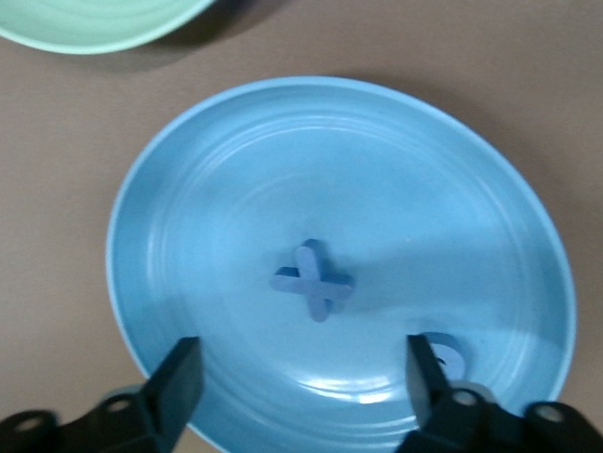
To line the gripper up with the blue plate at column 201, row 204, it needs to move 4.9 centimetres left.
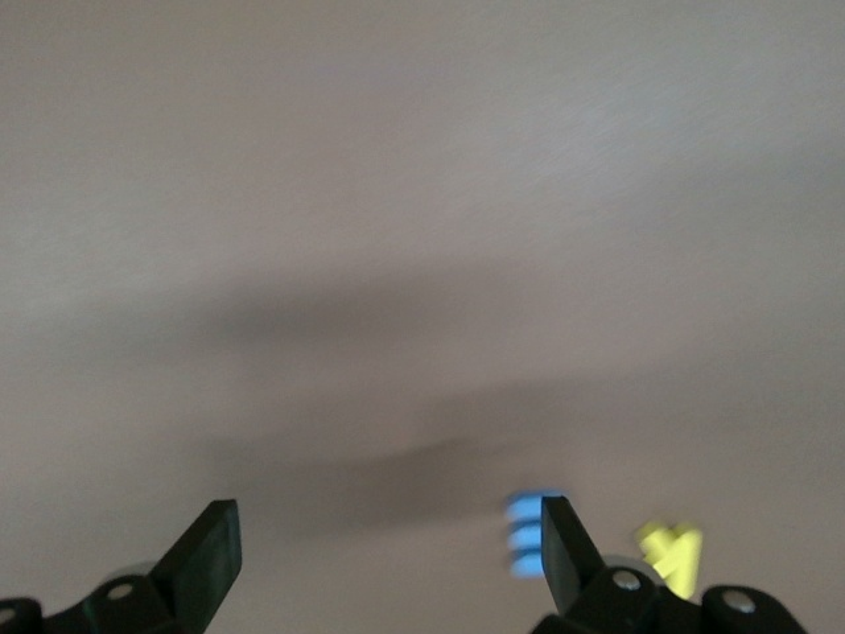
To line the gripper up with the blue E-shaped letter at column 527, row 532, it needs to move 5.8 centimetres right.
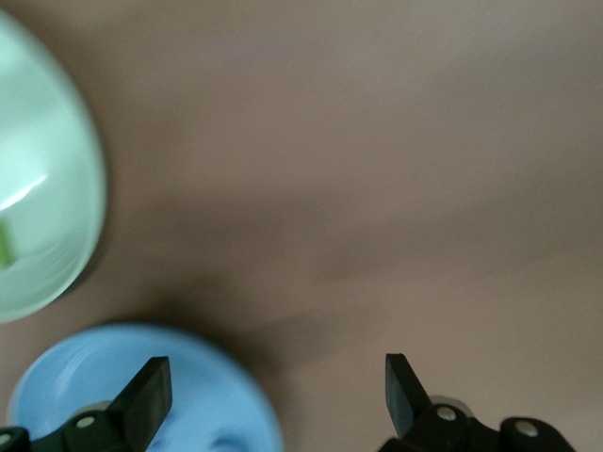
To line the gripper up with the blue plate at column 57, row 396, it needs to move 17.3 centimetres left.
